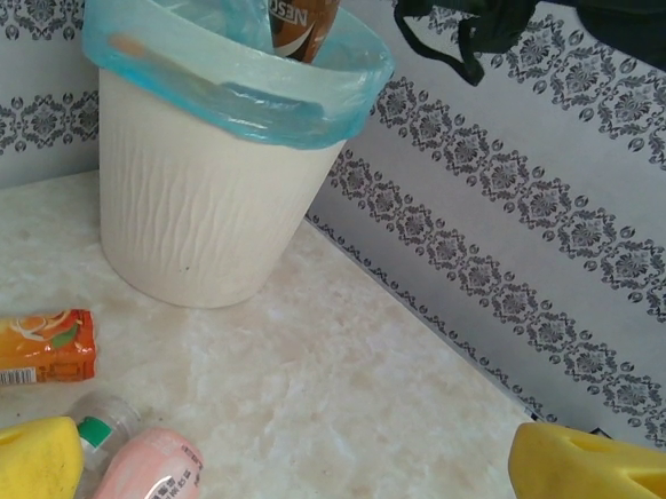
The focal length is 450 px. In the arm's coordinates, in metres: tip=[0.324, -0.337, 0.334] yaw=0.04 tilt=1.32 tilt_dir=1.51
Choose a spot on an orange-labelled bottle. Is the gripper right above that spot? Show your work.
Orange-labelled bottle: pixel (17, 351)
Where the gripper would land: below the picture
Gap right in the picture: about -0.136 m
Gap up in the picture: about 0.178 m
Picture right, in the arm's axes = (cos(yaw), sin(yaw)) = (cos(0.04), sin(0.04)) = (0.999, 0.040)
Picture up, in the arm's axes = (-sin(yaw), cos(yaw)) = (-0.040, 0.999)
Move = gap right * picture right + gap up * picture up = -0.136 * (0.999, 0.040) + 0.178 * (-0.040, 0.999) = (-0.143, 0.172) m
New position = tip + move = (0.324, -0.337) + (-0.143, 0.172) = (0.181, -0.165) m
Distance to move = sqrt((-0.143)^2 + 0.172^2) = 0.224 m
Lined up (within 0.02 m)? 0.224 >= 0.02, so no
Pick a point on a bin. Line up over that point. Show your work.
Bin: pixel (203, 219)
Where the gripper would land: below the picture
Gap right in the picture: about -0.027 m
Gap up in the picture: about 0.296 m
Picture right, in the arm's axes = (cos(yaw), sin(yaw)) = (cos(0.04), sin(0.04)) = (0.999, 0.040)
Picture up, in the arm's axes = (-sin(yaw), cos(yaw)) = (-0.040, 0.999)
Move = gap right * picture right + gap up * picture up = -0.027 * (0.999, 0.040) + 0.296 * (-0.040, 0.999) = (-0.039, 0.295) m
New position = tip + move = (0.324, -0.337) + (-0.039, 0.295) = (0.285, -0.042) m
Distance to move = sqrt((-0.039)^2 + 0.295^2) = 0.298 m
Lined up before moving (within 0.02 m)? 0.298 >= 0.02, so no
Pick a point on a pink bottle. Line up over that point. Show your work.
Pink bottle: pixel (141, 493)
Where the gripper would land: below the picture
Gap right in the picture: about -0.016 m
Gap up in the picture: about 0.085 m
Picture right, in the arm's axes = (cos(yaw), sin(yaw)) = (cos(0.04), sin(0.04)) = (0.999, 0.040)
Picture up, in the arm's axes = (-sin(yaw), cos(yaw)) = (-0.040, 0.999)
Move = gap right * picture right + gap up * picture up = -0.016 * (0.999, 0.040) + 0.085 * (-0.040, 0.999) = (-0.019, 0.084) m
New position = tip + move = (0.324, -0.337) + (-0.019, 0.084) = (0.305, -0.253) m
Distance to move = sqrt((-0.019)^2 + 0.084^2) = 0.086 m
Lined up before moving (within 0.02 m)? 0.086 >= 0.02, so no
